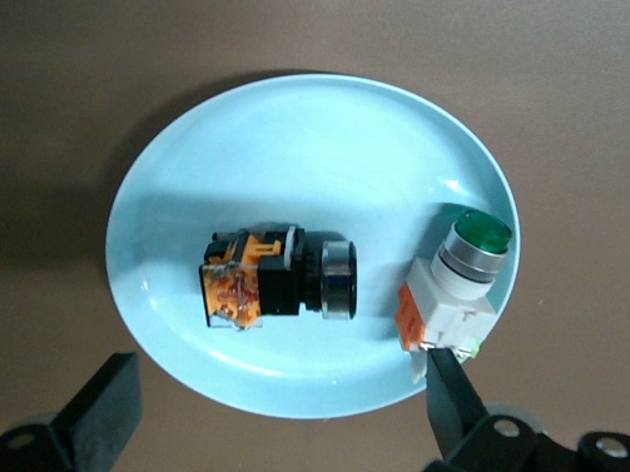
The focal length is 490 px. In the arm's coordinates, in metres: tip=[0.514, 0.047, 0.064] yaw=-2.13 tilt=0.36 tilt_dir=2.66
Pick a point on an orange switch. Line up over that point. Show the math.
Orange switch: pixel (279, 279)
Spot straight below the gripper: (289, 280)
Offset right in the picture: about -0.005 m
Offset up in the picture: about 0.000 m
Picture right, in the arm's axes = (cos(yaw), sin(yaw)) = (cos(-2.13), sin(-2.13)) = (-0.531, -0.848)
Picture up, in the arm's axes = (-sin(yaw), cos(yaw)) = (0.848, -0.531)
Move = offset right * picture right + offset up * picture up = -0.005 * (-0.531, -0.848) + 0.000 * (0.848, -0.531) = (0.003, 0.004) m
New position = tip + move = (0.514, 0.047) + (0.003, 0.004) = (0.517, 0.051) m
Distance to move = sqrt(0.003^2 + 0.004^2) = 0.005 m
Lined up already (within 0.02 m)? 0.005 < 0.02, so yes
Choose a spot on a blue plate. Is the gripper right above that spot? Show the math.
Blue plate: pixel (288, 148)
Spot straight below the gripper: (289, 280)
Offset right in the picture: about 0.001 m
Offset up in the picture: about 0.048 m
Picture right, in the arm's axes = (cos(yaw), sin(yaw)) = (cos(-2.13), sin(-2.13)) = (-0.531, -0.848)
Picture up, in the arm's axes = (-sin(yaw), cos(yaw)) = (0.848, -0.531)
Move = offset right * picture right + offset up * picture up = 0.001 * (-0.531, -0.848) + 0.048 * (0.848, -0.531) = (0.040, -0.026) m
New position = tip + move = (0.514, 0.047) + (0.040, -0.026) = (0.554, 0.021) m
Distance to move = sqrt(0.040^2 + (-0.026)^2) = 0.048 m
Lined up (within 0.02 m)? 0.048 >= 0.02, so no
